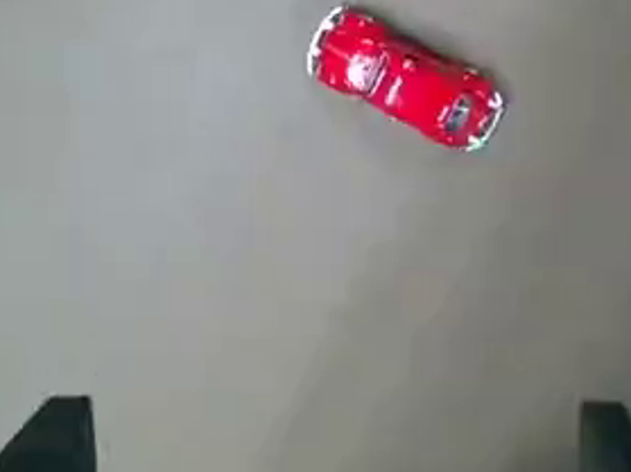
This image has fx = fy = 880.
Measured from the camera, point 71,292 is 60 cm away.
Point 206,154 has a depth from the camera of 55 cm.
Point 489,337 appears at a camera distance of 57 cm.
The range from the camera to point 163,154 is 56 cm.
